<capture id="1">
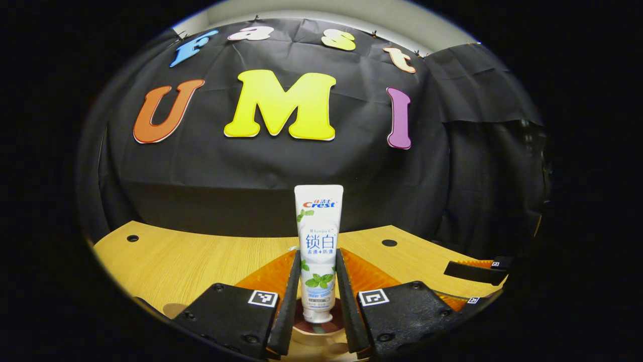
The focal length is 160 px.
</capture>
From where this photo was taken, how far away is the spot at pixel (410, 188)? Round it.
62 cm
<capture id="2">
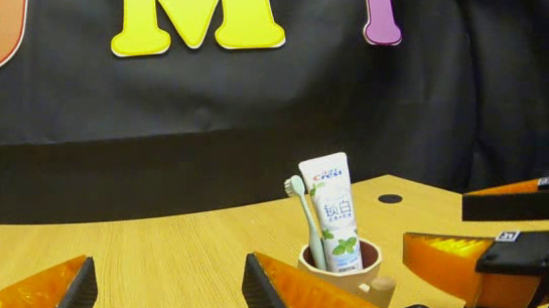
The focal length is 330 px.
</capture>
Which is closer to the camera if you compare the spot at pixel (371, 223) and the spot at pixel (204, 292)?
the spot at pixel (204, 292)
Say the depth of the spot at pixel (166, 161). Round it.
56 cm
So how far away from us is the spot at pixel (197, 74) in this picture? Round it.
56 cm
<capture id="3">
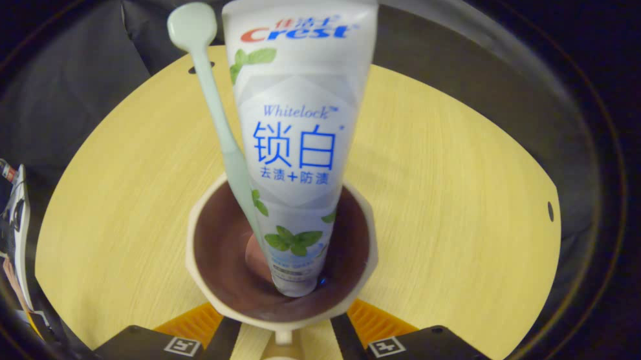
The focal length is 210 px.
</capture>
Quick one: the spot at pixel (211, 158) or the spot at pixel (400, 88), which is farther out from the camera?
the spot at pixel (400, 88)
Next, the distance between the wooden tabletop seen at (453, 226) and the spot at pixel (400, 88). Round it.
26 cm
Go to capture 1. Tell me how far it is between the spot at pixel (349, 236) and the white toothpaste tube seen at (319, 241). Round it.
44 cm
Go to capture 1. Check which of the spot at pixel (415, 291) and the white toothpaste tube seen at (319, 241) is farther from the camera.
the white toothpaste tube seen at (319, 241)
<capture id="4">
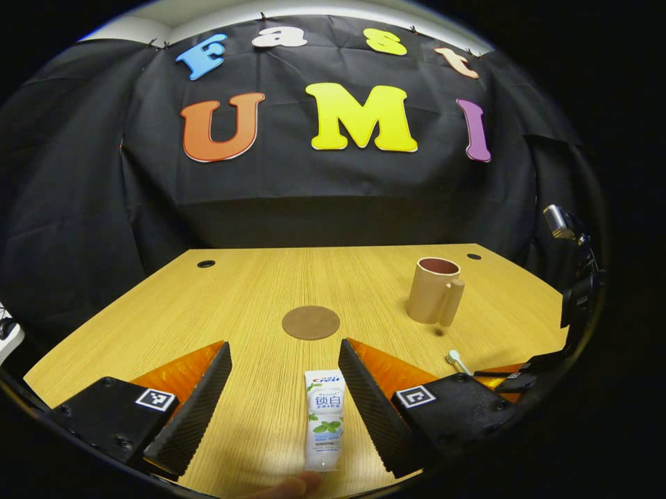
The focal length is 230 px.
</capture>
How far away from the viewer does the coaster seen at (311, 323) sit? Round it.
34 cm
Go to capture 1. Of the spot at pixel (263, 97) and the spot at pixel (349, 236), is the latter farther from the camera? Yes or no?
yes
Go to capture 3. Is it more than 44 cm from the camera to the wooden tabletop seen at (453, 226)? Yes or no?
no
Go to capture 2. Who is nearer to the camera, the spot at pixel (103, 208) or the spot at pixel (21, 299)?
the spot at pixel (21, 299)
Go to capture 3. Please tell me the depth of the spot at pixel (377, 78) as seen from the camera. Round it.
31 cm
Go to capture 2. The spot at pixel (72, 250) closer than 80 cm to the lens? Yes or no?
yes
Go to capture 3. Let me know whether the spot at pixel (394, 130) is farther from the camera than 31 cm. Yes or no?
no
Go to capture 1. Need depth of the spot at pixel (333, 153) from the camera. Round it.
50 cm
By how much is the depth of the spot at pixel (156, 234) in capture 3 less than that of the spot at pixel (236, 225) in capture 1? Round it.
28 cm
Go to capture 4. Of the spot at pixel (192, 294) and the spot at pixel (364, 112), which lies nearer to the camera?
the spot at pixel (192, 294)
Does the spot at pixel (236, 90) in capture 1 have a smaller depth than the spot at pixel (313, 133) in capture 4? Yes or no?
yes
